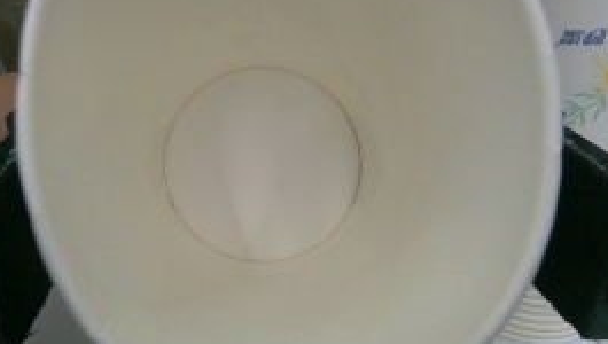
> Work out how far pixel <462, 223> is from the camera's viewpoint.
It's about 7.8 cm away.
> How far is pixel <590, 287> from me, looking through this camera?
Depth: 7.7 cm.
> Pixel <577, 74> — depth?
20.2 cm from the camera.
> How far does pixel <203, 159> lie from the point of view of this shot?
Looks like 11.4 cm.
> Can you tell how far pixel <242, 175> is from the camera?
It's roughly 11.7 cm from the lens.
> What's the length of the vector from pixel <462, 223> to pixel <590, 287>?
Close to 1.9 cm.
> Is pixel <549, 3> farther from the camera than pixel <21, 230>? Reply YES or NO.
YES.
